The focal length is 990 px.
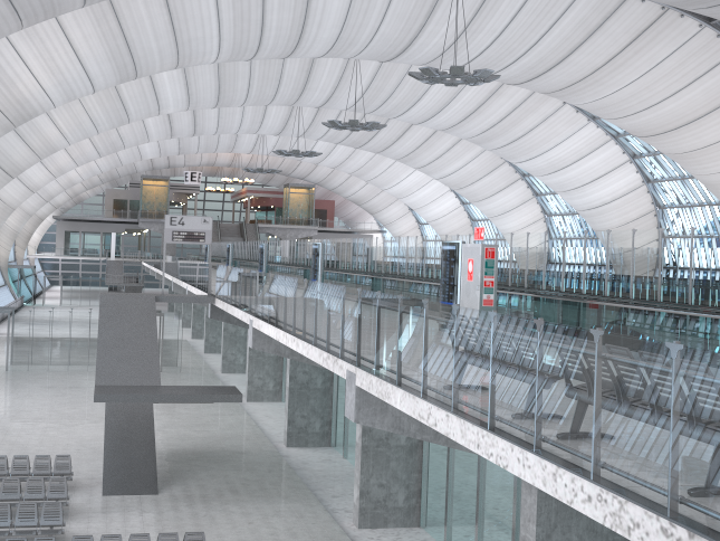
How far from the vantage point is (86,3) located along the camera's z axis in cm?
3074

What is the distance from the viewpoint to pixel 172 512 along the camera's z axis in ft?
80.4

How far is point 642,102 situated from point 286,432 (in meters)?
29.2

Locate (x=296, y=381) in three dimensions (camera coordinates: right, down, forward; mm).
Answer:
(-2159, 3764, 33691)

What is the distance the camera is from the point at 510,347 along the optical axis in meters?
8.37

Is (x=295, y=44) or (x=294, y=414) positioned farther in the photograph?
(x=295, y=44)

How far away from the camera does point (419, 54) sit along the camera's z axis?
5074 centimetres

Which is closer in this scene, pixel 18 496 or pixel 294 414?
pixel 18 496

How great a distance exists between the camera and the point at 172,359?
170ft

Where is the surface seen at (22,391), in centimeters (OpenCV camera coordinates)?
(-1465, 526, 4319)

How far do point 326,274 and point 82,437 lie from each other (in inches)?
417

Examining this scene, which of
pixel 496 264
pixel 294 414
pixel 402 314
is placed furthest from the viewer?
pixel 294 414

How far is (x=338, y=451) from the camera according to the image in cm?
3314

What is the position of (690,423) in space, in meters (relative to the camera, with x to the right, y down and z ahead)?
(1.92, 0.89, 5.78)

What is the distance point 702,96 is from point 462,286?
3591 centimetres

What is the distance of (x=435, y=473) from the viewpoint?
23.5 meters

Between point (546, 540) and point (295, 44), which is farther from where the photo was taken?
point (295, 44)

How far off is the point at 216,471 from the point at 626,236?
1539 centimetres

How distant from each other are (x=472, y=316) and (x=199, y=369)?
150ft

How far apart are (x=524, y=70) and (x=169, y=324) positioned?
74.9 feet

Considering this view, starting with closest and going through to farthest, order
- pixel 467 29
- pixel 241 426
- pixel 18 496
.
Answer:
pixel 18 496, pixel 241 426, pixel 467 29

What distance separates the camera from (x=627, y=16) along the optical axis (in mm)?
46373

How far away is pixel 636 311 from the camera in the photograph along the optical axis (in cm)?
1549
